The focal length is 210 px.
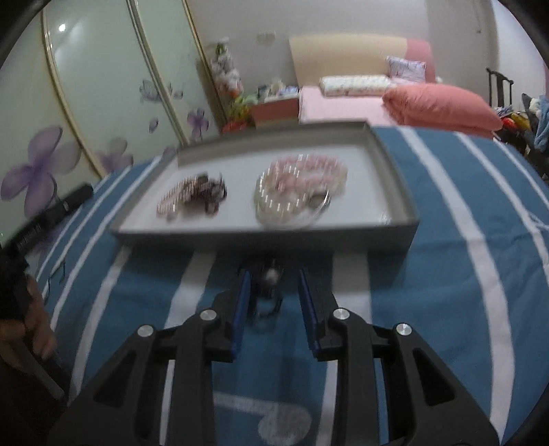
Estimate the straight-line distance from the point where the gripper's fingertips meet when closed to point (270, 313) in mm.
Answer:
28

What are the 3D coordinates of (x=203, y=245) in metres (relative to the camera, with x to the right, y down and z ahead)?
(-0.062, 0.019, 0.179)

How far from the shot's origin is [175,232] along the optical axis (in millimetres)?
171

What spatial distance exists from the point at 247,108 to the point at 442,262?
81.99 inches

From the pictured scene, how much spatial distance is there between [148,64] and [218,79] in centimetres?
81.3

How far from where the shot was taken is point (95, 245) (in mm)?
257

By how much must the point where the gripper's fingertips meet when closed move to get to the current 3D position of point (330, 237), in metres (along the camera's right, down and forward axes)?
(0.039, -0.027, 0.015)

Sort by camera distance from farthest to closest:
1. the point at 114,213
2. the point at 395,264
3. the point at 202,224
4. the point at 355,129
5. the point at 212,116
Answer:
the point at 212,116 > the point at 114,213 > the point at 355,129 > the point at 202,224 > the point at 395,264

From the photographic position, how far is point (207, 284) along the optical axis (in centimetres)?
16.8

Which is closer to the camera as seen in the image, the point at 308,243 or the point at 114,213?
the point at 308,243

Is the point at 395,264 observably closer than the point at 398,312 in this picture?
No

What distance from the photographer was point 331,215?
0.623 feet

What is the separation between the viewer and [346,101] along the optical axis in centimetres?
129.6

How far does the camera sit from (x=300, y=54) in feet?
4.918

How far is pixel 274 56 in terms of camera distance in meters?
1.583

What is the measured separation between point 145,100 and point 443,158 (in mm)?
1572

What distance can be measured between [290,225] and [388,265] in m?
0.093

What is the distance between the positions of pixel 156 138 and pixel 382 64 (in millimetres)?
2075

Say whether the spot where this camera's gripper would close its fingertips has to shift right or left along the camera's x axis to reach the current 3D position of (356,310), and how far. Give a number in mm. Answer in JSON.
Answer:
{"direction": "right", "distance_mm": 55}

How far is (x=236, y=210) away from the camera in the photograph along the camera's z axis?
226 millimetres

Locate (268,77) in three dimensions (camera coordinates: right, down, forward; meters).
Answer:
(-0.056, -1.478, 1.764)

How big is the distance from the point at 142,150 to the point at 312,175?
1307mm

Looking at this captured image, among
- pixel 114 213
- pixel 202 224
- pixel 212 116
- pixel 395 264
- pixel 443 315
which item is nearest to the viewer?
pixel 443 315

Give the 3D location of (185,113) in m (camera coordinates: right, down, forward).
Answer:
(-0.728, -0.916, 1.468)

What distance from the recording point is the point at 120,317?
0.156 meters

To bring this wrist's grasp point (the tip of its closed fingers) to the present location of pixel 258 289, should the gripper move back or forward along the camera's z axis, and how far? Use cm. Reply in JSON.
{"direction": "forward", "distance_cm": 2.1}

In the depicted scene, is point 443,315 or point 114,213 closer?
point 443,315
